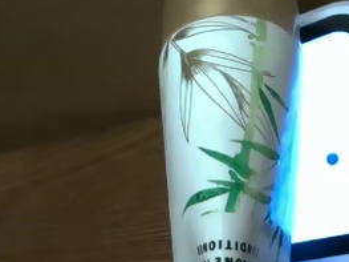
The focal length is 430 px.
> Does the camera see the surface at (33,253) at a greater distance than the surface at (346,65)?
Yes
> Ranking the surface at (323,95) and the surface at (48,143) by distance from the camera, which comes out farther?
The surface at (48,143)
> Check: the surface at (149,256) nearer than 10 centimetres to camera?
No
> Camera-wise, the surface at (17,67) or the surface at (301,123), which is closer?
The surface at (301,123)
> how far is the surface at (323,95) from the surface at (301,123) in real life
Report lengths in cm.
About 1.3 centimetres
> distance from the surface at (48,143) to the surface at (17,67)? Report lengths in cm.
About 10.0 centimetres
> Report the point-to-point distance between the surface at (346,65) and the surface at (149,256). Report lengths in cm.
About 17.7 centimetres
